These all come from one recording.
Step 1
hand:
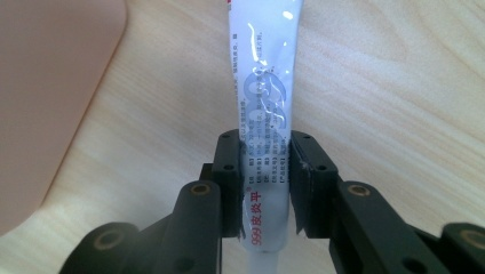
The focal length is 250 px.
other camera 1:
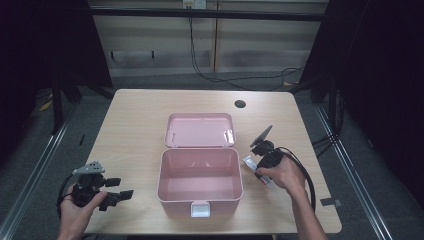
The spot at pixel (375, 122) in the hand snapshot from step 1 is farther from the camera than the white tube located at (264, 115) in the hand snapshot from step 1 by 3.9 cm.
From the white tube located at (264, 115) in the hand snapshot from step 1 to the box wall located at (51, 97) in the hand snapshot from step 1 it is 8.8 cm.
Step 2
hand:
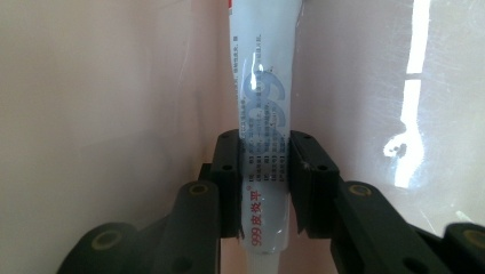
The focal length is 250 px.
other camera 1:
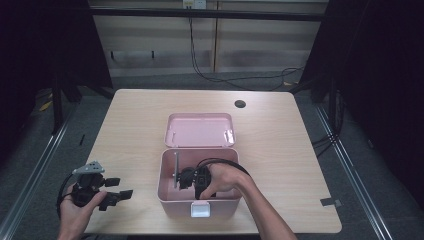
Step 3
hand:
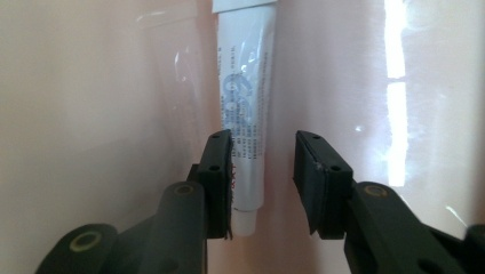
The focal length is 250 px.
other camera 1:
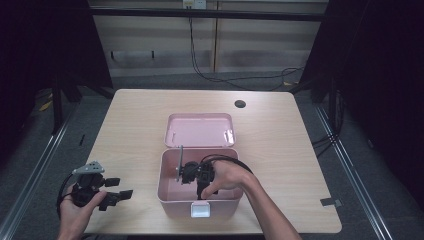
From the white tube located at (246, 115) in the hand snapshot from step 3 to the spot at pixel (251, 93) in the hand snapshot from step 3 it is 0.9 cm.
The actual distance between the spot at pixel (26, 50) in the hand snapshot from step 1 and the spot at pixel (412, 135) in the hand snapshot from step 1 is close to 16.7 cm.
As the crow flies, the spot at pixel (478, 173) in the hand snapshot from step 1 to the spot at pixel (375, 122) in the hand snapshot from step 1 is 6.1 cm.
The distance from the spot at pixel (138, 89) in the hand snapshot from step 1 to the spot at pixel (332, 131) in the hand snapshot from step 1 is 10.4 cm.
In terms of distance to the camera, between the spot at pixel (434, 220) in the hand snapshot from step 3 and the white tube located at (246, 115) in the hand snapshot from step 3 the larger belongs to the spot at pixel (434, 220) in the hand snapshot from step 3.
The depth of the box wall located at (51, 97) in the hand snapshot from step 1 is 10.2 cm.
